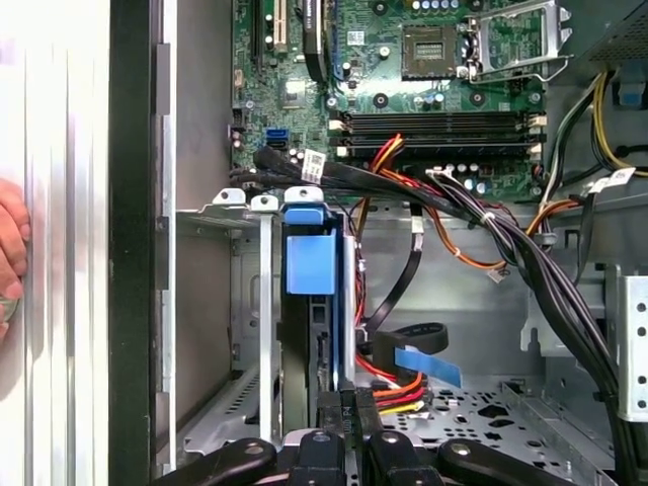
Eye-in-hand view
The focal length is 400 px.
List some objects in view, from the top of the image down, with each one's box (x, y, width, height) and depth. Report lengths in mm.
1. green motherboard: [232, 0, 312, 200]; 316 mm
2. metal CPU socket bracket: [467, 0, 105, 84]; 284 mm
3. orange wire: [356, 134, 47, 107]; 253 mm
4. black ribbon cable: [574, 193, 22, 93]; 235 mm
5. orange wire: [425, 200, 152, 70]; 280 mm
6. black ribbon cable: [364, 204, 60, 135]; 278 mm
7. black ribbon cable: [369, 322, 81, 55]; 167 mm

